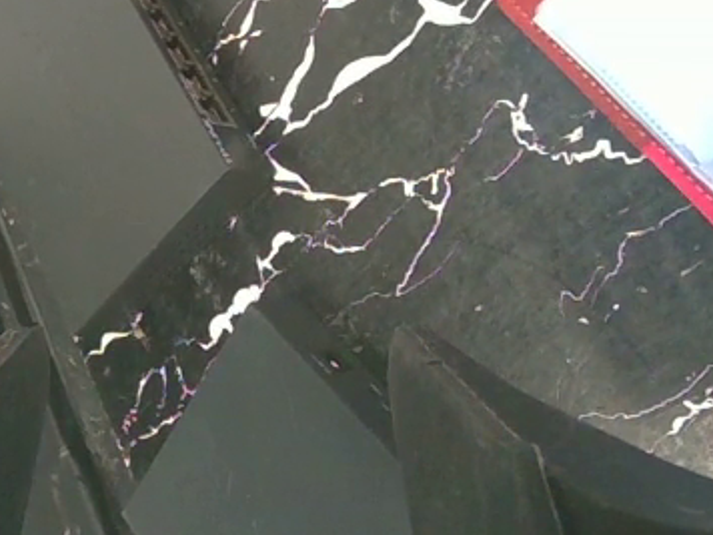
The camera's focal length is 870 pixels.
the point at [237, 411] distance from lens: 271 mm
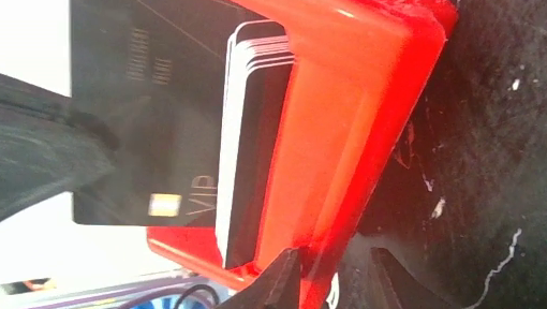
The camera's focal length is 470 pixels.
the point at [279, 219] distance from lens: 138 mm
